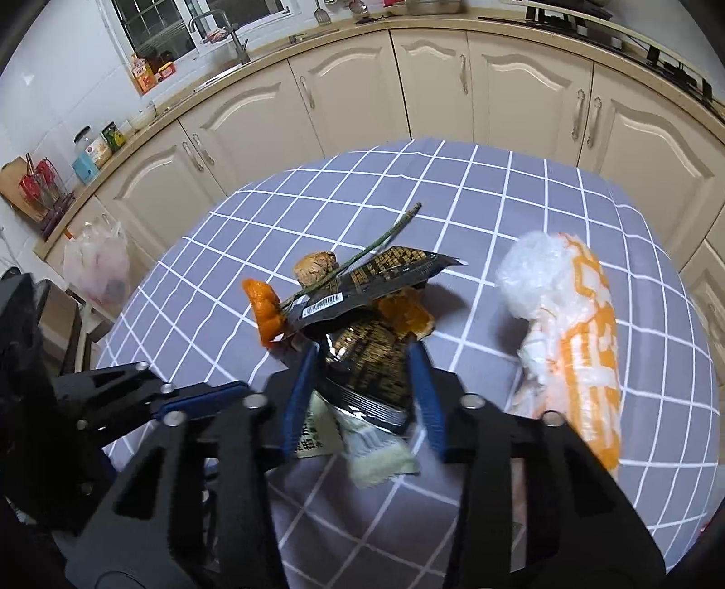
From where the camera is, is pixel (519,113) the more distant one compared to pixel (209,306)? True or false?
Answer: True
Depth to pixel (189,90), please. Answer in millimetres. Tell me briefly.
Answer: It's about 966 mm away.
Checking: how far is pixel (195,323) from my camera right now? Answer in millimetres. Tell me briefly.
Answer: Roughly 187 mm from the viewpoint.
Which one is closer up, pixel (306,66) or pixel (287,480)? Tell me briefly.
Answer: Pixel (287,480) is nearer the lens.
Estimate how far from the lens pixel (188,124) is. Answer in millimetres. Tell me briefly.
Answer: I'd say 707 mm.
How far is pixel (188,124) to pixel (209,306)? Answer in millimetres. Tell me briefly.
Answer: Close to 892 mm.
